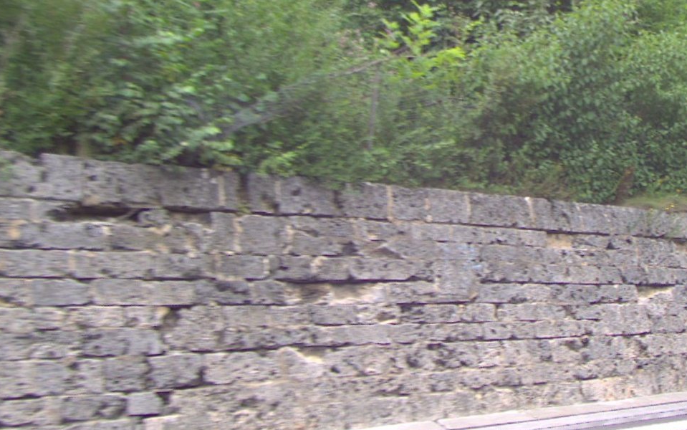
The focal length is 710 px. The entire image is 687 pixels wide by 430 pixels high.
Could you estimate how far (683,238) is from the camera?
904 cm

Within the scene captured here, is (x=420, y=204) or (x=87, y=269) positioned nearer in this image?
(x=87, y=269)

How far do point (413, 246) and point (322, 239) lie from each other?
99 centimetres

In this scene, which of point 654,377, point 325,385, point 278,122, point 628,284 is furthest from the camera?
point 628,284

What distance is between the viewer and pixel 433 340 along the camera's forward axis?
6.87 meters

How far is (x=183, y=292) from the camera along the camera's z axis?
5.91 meters

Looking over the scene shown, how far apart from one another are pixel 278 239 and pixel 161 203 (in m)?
1.04

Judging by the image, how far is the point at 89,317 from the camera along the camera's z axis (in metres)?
5.57

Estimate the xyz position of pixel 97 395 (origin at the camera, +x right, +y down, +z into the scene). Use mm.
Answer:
(-1841, 1307, 5392)

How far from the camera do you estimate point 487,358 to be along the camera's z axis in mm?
7065

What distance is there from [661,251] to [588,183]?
132cm

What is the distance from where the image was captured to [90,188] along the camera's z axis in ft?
19.2

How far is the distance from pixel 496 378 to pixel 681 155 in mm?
4531

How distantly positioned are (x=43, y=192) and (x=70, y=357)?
1245 mm

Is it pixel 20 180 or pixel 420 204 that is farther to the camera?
pixel 420 204

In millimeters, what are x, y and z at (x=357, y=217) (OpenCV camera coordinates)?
(146, 26, 6891)

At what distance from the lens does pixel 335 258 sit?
21.8 feet

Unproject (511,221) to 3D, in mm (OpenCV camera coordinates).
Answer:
(1906, 62, 7866)

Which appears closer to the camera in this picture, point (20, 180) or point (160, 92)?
point (20, 180)

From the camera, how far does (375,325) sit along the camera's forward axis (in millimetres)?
6587

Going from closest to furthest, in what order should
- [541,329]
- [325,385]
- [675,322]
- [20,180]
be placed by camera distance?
1. [675,322]
2. [20,180]
3. [325,385]
4. [541,329]

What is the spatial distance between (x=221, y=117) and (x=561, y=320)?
430 cm

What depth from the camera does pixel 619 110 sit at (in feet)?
28.5
